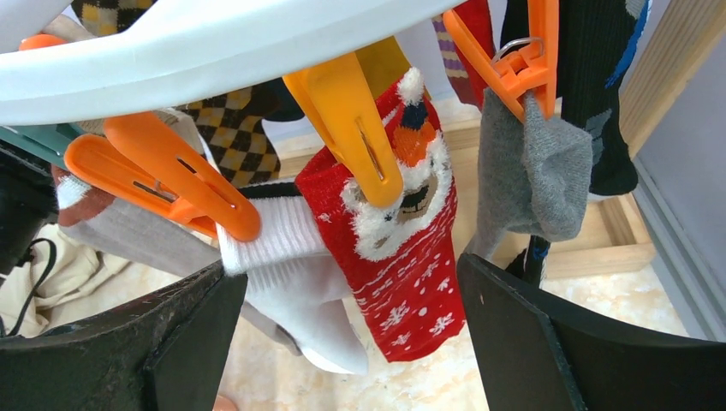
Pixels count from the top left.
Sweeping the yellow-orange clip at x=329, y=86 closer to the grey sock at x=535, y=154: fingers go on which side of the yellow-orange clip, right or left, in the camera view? Left
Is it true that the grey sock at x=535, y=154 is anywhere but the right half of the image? No
